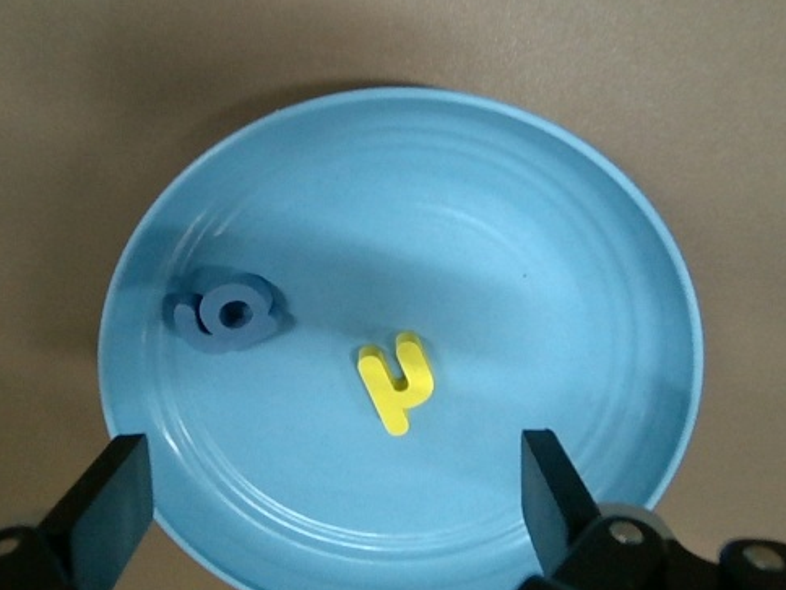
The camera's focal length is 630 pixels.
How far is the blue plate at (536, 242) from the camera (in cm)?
20.1
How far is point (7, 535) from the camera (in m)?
0.105
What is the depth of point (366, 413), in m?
0.232
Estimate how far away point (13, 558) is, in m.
0.100
